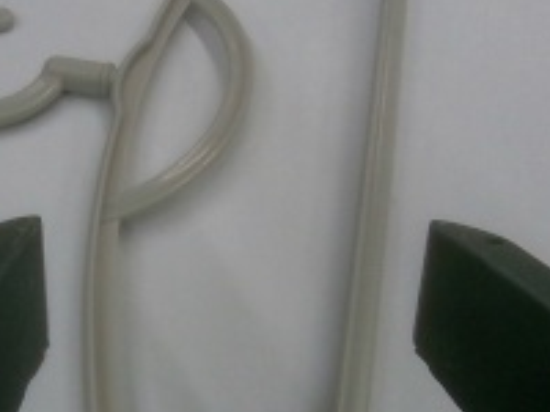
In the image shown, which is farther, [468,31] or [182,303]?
[468,31]

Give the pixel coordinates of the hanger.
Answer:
[243,215]

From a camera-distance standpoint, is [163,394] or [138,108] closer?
[163,394]

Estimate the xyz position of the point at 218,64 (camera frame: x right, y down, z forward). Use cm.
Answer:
(-2.4, -5.8, 24.7)

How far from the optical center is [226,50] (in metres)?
0.250

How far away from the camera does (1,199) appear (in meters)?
0.201

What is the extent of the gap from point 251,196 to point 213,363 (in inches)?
2.48

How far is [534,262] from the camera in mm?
90

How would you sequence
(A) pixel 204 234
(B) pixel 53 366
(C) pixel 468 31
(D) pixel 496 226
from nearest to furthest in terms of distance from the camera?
(B) pixel 53 366 < (A) pixel 204 234 < (D) pixel 496 226 < (C) pixel 468 31

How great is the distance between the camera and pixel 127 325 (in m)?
0.187

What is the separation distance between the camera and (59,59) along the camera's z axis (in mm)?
227

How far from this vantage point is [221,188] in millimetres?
218

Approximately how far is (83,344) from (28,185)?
0.064 meters

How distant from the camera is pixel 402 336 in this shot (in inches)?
7.92

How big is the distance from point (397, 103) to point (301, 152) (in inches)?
1.90

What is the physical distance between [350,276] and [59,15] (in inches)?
6.44

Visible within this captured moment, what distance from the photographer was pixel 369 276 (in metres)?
0.208

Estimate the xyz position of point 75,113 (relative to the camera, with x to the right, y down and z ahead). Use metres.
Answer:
(-0.077, -0.036, 0.223)
